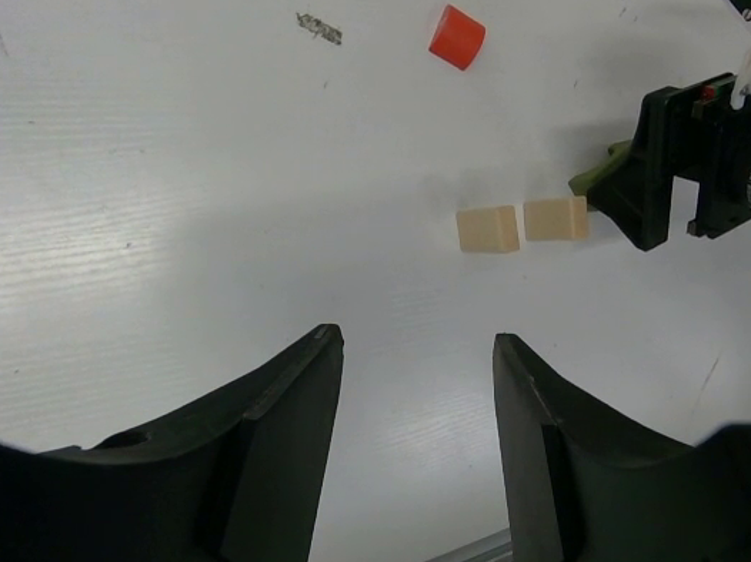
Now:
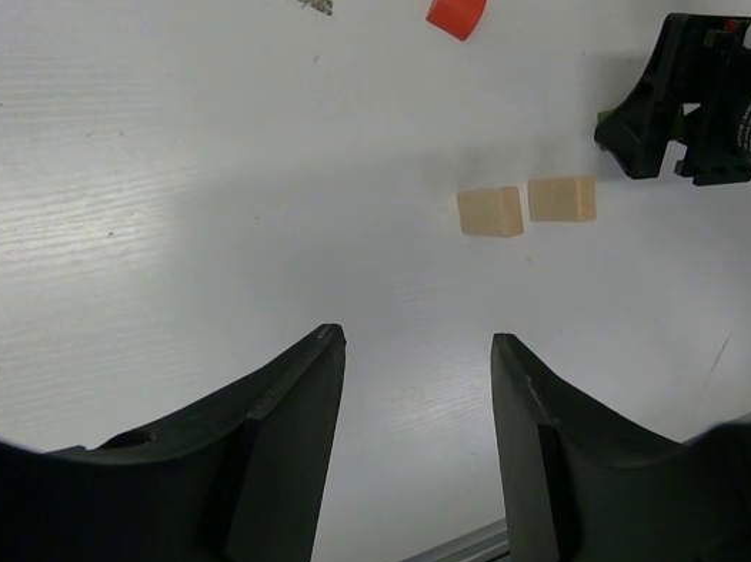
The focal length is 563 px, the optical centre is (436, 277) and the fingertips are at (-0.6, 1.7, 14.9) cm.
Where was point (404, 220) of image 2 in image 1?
[404, 238]
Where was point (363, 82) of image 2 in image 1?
[368, 107]
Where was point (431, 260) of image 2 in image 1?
[431, 276]
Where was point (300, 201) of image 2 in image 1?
[305, 220]
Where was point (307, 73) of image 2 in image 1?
[316, 100]
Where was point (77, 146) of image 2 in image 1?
[101, 162]
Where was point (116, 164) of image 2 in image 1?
[135, 180]
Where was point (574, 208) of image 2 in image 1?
[568, 227]
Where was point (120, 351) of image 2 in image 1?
[132, 357]
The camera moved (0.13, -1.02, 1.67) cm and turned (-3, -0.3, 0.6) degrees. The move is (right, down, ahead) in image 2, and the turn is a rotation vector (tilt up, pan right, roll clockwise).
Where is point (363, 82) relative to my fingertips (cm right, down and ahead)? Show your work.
Same point in image 1: (368, 107)
Lens distortion: small
With the camera's turn undone = (368, 107) rotated by (3, 0.3, -0.6) degrees = (368, 75)
Parallax in y = 75 − 82 = -7 px, too small to triangulate
Depth ≈ 35.8 cm
Right of the camera = (x − centre x) × depth ÷ focal length = (363 − 436) × 35.8 ÷ 563 = -4.6 cm
Down from the camera = (y − centre y) × depth ÷ focal length = (82 − 277) × 35.8 ÷ 563 = -12.4 cm
Offset = (right, down, depth) − fingertips = (-4.6, -12.4, 35.8) − (-0.6, 1.7, 14.9) = (-4.0, -14.1, 20.9) cm
If I closed now, would that point be between the fingertips? no
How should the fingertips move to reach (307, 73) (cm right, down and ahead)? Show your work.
Same point in image 1: (316, 100)
Lens distortion: small
With the camera's turn undone = (316, 100) rotated by (3, 0.3, -0.6) degrees = (315, 69)
Parallax in x = 315 − 307 = 8 px, too small to triangulate
Depth ≈ 34.3 cm
Right of the camera = (x − centre x) × depth ÷ focal length = (307 − 436) × 34.3 ÷ 563 = -7.9 cm
Down from the camera = (y − centre y) × depth ÷ focal length = (73 − 277) × 34.3 ÷ 563 = -12.4 cm
Offset = (right, down, depth) − fingertips = (-7.9, -12.4, 34.3) − (-0.6, 1.7, 14.9) = (-7.3, -14.1, 19.4) cm
If I closed now, would that point be between the fingertips? no
